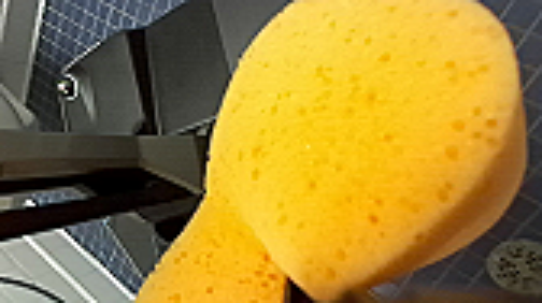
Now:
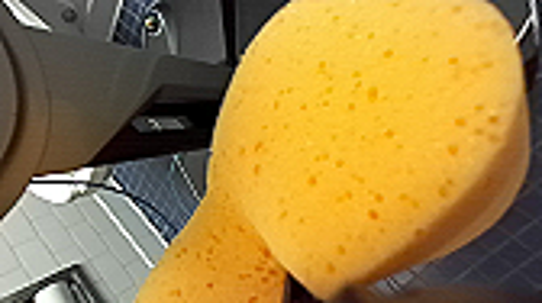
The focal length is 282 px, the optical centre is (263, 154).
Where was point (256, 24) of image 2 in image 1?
[170, 78]
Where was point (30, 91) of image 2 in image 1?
out of view
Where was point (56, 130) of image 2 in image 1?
out of view
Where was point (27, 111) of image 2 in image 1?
out of view
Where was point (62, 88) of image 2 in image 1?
out of view
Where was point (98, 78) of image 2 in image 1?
out of view
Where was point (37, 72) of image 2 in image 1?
out of view
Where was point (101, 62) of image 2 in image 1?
out of view
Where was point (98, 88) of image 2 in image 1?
out of view
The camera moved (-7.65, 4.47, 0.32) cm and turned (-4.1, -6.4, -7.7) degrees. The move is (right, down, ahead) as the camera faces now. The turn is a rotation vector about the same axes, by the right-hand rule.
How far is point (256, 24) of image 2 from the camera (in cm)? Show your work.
Same point in image 1: (170, 78)
Lens distortion: small
Corrected for the turn = (170, 78) rotated by (4.1, 6.4, 7.7) degrees = (214, 49)
Shift in x = 214 − 256 = -42 px
Pixels from centre = 214 − 263 = -49 px
Depth = (focal length × move right − pixels from centre × move ahead) / shift = (282 × (-7.65) − (-49) × 0.32) / (-42) = (-2157.3 − (-15.68)) / (-42) = -2141.62 / (-42) = 51.0 cm
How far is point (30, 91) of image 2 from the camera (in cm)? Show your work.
Same point in image 1: out of view, so can't triangulate
Estimated depth ≈ 11.0 cm
